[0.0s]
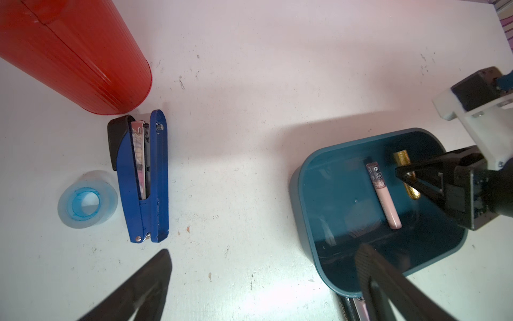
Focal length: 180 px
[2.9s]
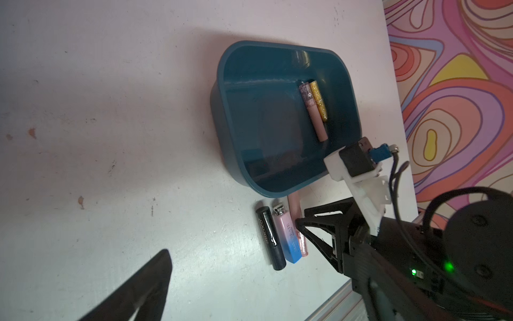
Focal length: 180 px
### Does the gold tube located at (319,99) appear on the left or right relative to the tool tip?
Right

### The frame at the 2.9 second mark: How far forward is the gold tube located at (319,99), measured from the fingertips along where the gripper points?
0.275 metres

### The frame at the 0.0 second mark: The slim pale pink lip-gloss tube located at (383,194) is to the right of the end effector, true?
Yes

